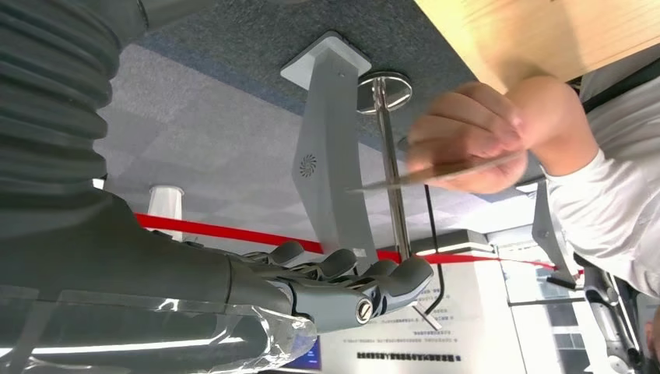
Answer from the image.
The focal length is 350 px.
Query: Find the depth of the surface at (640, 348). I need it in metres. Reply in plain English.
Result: Measured from the camera, the surface at (640, 348) is 1.719 m away.
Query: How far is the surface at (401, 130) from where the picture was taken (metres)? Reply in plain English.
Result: Along the camera's viewing axis, the surface at (401, 130) is 2.713 m out.
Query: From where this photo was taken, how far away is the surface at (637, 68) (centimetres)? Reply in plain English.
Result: The surface at (637, 68) lies at roughly 68.3 cm from the camera.
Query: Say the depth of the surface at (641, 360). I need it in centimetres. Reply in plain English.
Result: The surface at (641, 360) sits 170.9 cm from the camera.
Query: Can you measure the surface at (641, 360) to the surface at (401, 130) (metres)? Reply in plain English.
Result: The direct distance between the surface at (641, 360) and the surface at (401, 130) works out to 1.907 m.
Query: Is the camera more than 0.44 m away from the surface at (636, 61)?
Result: yes
